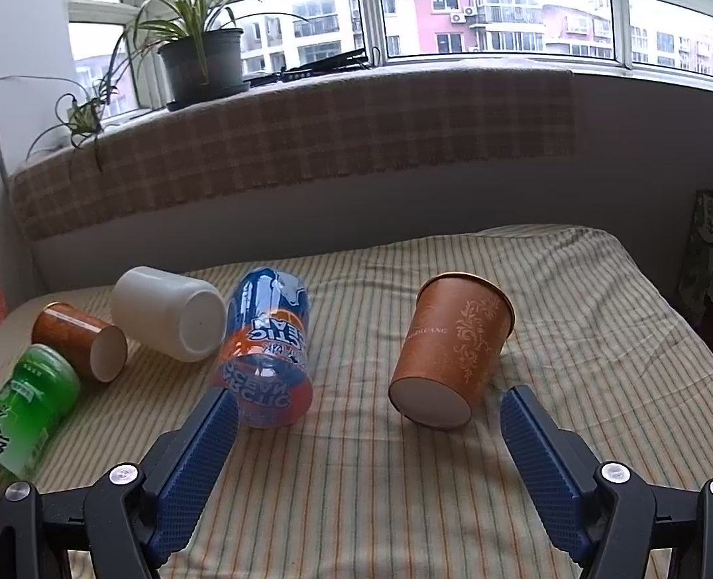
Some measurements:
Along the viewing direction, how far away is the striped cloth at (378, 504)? 19.9 centimeters.
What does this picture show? A two-fingered gripper faces several cups and drink containers lying on a striped cloth, with a potted plant on a windowsill behind them.
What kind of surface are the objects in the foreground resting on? They are on a surface covered with a striped cream-coloured cloth.
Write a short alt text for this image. Gripper in front of cups and bottles on striped fabric near a window.
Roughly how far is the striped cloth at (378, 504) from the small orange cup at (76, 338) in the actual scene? 27.4 centimeters.
